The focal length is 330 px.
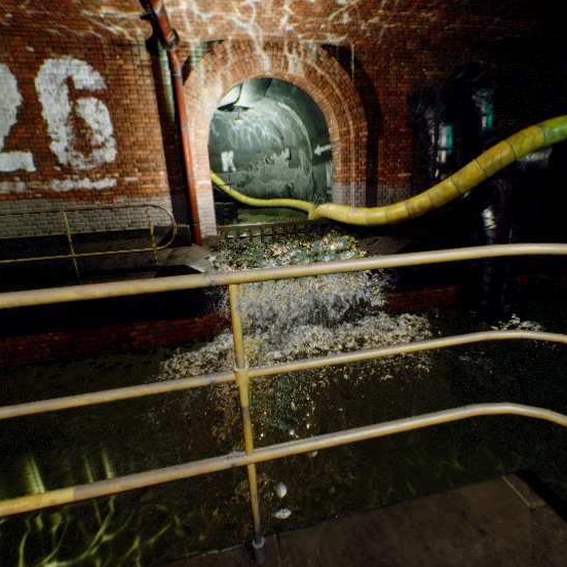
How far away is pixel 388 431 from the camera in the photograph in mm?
1427

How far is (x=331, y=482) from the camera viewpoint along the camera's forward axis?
7165 mm

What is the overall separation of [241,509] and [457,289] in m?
6.34

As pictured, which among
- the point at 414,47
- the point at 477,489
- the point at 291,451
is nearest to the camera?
the point at 291,451

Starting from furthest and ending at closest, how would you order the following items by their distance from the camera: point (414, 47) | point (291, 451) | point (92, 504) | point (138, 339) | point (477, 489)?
point (414, 47) > point (92, 504) > point (138, 339) > point (477, 489) > point (291, 451)

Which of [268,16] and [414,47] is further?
[414,47]

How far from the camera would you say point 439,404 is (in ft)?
25.7

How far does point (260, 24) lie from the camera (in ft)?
20.6

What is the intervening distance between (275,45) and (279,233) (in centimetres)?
419

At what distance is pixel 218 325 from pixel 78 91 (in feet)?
18.1

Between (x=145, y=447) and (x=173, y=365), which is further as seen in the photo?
(x=145, y=447)

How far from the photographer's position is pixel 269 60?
7.06 m

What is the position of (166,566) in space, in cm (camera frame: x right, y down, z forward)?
(-51, 124, 153)

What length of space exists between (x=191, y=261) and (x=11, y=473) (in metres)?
5.07

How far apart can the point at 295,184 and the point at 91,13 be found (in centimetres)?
1016

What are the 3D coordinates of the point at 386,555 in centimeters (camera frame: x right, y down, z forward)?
(46, 119, 149)

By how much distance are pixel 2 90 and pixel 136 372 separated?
19.8ft

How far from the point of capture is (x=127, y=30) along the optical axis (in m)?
6.26

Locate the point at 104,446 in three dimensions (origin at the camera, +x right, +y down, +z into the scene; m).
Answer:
(-3.40, 3.08, 6.59)

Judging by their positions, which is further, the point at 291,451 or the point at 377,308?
the point at 377,308

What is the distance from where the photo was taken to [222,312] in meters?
6.11

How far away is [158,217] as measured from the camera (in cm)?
764

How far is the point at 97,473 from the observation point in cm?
673
